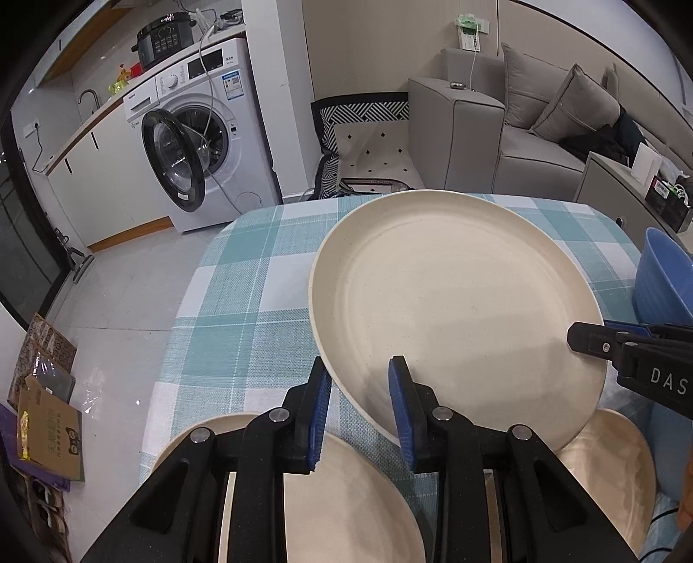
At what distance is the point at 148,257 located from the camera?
112.1cm

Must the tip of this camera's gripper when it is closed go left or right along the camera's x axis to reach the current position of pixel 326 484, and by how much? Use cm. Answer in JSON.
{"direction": "left", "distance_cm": 2.1}

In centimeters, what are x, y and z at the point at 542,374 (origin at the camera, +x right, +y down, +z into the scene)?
(11.6, 4.7, 13.4)

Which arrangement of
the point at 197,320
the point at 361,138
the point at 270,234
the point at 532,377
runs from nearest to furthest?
the point at 532,377 → the point at 197,320 → the point at 270,234 → the point at 361,138

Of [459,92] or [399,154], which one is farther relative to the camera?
[399,154]

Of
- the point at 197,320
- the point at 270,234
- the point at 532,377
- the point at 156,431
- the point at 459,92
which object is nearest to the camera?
the point at 532,377

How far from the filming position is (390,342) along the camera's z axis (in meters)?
0.15

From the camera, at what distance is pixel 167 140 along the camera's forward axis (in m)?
0.73

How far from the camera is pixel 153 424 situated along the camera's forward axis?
169 millimetres

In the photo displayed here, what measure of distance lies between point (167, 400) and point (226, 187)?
108.1 cm

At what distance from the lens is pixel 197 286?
27.2cm

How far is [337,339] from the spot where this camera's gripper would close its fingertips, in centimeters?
1.9

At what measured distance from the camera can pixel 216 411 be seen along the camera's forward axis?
18.1 centimetres

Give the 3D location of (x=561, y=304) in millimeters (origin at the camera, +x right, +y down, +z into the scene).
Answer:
(151, 3, 154)

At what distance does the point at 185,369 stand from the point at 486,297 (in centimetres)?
26.2

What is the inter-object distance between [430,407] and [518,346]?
10.1 centimetres

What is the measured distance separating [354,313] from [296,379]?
0.08 meters

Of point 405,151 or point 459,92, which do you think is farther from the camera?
point 405,151

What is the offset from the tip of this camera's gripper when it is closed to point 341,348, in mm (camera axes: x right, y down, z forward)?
(-9, -10, 6)

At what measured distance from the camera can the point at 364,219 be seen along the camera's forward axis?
0.18 m

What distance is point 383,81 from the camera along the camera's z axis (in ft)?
3.55

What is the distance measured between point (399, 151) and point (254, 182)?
908mm

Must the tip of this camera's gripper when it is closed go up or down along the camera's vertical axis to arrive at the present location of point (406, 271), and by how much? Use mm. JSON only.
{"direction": "up", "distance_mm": 54}

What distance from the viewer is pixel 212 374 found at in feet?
0.66

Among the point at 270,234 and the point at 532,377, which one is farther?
the point at 270,234

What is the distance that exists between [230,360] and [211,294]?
93 millimetres

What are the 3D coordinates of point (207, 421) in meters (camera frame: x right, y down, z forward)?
(-0.104, 0.084, 0.148)
